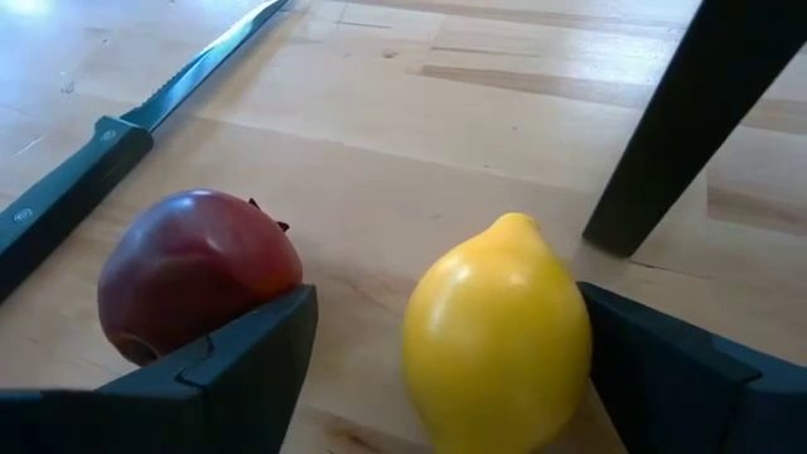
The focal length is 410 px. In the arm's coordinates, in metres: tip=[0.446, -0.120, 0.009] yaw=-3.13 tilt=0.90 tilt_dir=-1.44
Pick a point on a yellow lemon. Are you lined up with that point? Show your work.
Yellow lemon: at (497, 334)
Where the gripper would land if lowered straight down: (451, 296)
Offset right in the picture ≈ 0.010 m
Offset up in the picture ≈ -0.017 m
Picture right, in the arm's axes = (cos(yaw), sin(yaw)) = (cos(-3.13), sin(-3.13)) = (-1.000, -0.012)
Picture up, in the arm's axes = (-sin(yaw), cos(yaw)) = (0.012, -1.000)
Move = offset right × picture right + offset up × picture up = 0.010 × (-1.000, -0.012) + (-0.017) × (0.012, -1.000) = (-0.010, 0.017) m
Target = tip + move = (0.446, -0.120) + (-0.010, 0.017) = (0.436, -0.103) m
Length of the move = √((-0.010)² + 0.017²) = 0.01972 m
Lined up (within 0.02 m)? 0.01972 < 0.02, so yes
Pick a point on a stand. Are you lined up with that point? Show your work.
Stand: at (687, 114)
Where the gripper would land if lowered straight down: (451, 296)
Offset right in the picture ≈ 0.049 m
Offset up in the picture ≈ 0.018 m
Picture right, in the arm's axes = (cos(yaw), sin(yaw)) = (cos(-3.13), sin(-3.13)) = (-1.000, -0.012)
Picture up, in the arm's axes = (-sin(yaw), cos(yaw)) = (0.012, -1.000)
Move = offset right × picture right + offset up × picture up = 0.049 × (-1.000, -0.012) + 0.018 × (0.012, -1.000) = (-0.049, -0.019) m
Target = tip + move = (0.446, -0.120) + (-0.049, -0.019) = (0.397, -0.139) m
Length of the move = √((-0.049)² + (-0.019)²) = 0.053 m
Lined up (within 0.02 m)? 0.053 ≥ 0.02, so no
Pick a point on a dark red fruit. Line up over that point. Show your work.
Dark red fruit: at (189, 284)
Where the gripper would land if lowered straight down: (451, 296)
Offset right in the picture ≈ -0.056 m
Offset up in the picture ≈ -0.005 m, ignoring height (the point only appears above the landing spot because of the viewpoint)
Picture right, in the arm's axes = (cos(yaw), sin(yaw)) = (cos(-3.13), sin(-3.13)) = (-1.000, -0.012)
Picture up, in the arm's axes = (-sin(yaw), cos(yaw)) = (0.012, -1.000)
Move = offset right × picture right + offset up × picture up = -0.056 × (-1.000, -0.012) + (-0.005) × (0.012, -1.000) = (0.056, 0.006) m
Target = tip + move = (0.446, -0.120) + (0.056, 0.006) = (0.502, -0.114) m
Length of the move = √(0.056² + 0.006²) = 0.056 m
Lined up to begin with (within 0.02 m)? 0.056 ≥ 0.02, so no
